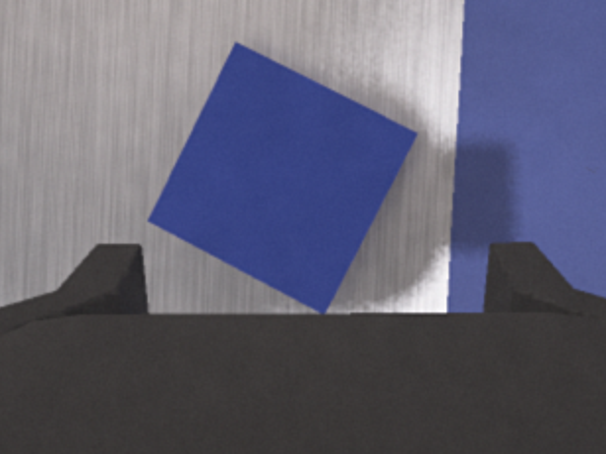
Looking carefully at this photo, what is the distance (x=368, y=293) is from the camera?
0.638 ft

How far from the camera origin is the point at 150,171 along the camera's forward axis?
19.8 cm

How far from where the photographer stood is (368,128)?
17.8 cm

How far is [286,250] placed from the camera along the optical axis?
0.19 metres

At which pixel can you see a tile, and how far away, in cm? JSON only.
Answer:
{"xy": [282, 177], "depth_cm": 18.3}
